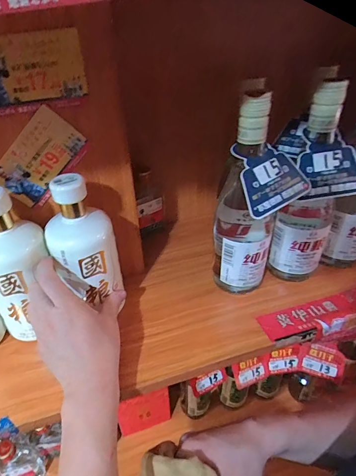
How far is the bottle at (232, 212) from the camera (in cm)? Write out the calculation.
Opposite edges: (245, 94), (245, 293)
Real size ≈ 24.7 cm
Size in the image = 293 - 94 = 199 px
Focal length ≈ 310 px
Distance from the camera = focal length × real size / size in the image = 310 × 24.7 / 199 = 38.5 cm
